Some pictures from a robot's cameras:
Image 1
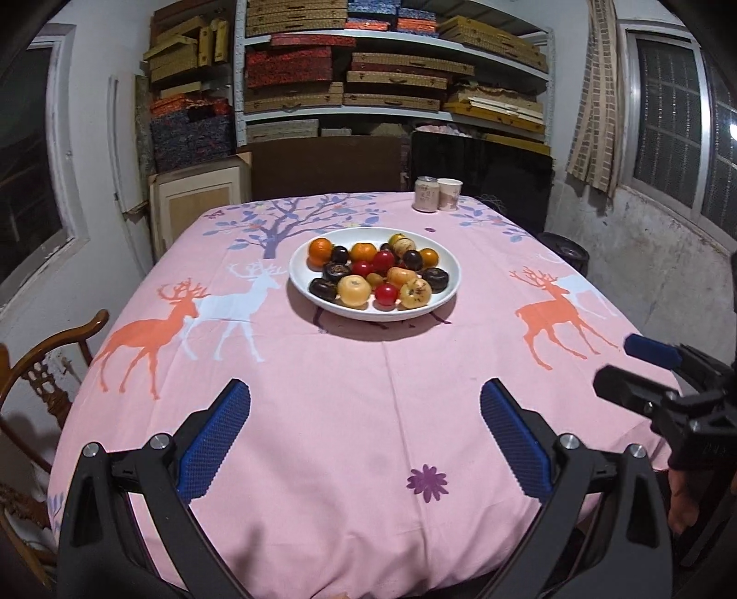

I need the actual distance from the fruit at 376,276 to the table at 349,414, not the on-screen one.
203 millimeters

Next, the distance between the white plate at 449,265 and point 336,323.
206 millimeters

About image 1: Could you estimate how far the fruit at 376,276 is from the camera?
394 millimeters

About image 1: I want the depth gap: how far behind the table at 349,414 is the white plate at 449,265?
182 millimeters

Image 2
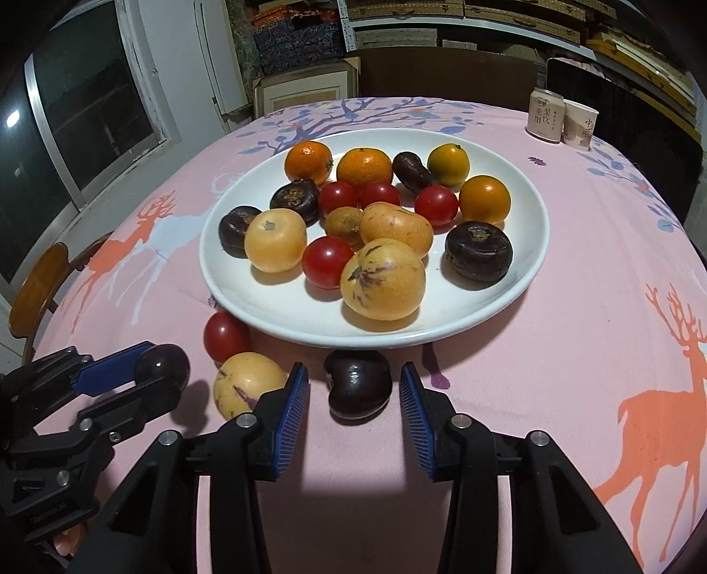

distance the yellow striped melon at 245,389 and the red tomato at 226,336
41 millimeters

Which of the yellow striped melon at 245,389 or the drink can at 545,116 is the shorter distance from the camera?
The yellow striped melon

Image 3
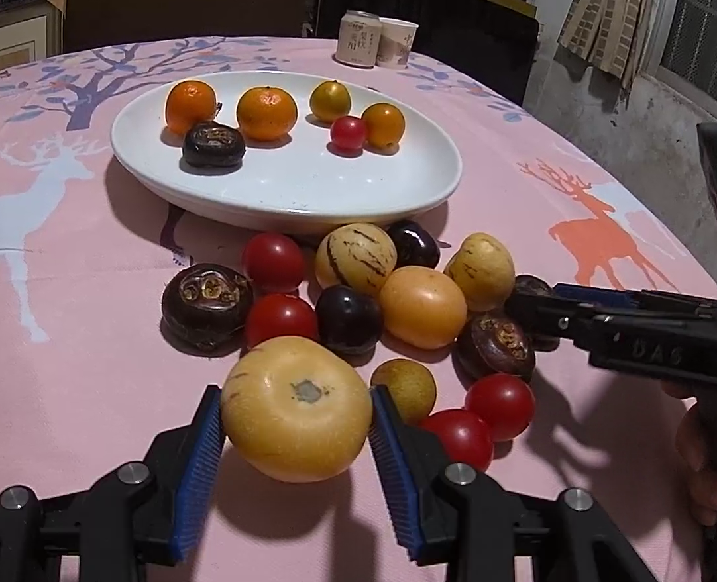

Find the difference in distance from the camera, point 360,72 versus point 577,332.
397 millimeters

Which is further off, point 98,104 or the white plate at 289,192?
Point 98,104

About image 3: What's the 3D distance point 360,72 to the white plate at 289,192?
406 millimeters

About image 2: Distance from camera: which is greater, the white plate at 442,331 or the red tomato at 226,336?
The red tomato

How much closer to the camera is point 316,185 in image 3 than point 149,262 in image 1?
1100 millimeters

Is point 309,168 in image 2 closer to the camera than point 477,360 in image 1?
Yes

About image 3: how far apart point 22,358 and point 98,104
322 millimeters

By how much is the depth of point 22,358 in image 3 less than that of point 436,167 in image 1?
1249 millimeters

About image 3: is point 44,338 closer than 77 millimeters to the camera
No

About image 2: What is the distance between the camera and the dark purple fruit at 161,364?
99 millimeters

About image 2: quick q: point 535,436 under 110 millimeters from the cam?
Yes

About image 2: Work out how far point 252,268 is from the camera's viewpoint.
181 millimeters

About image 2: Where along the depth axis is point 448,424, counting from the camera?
75 millimeters

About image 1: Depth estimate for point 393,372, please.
298 millimeters

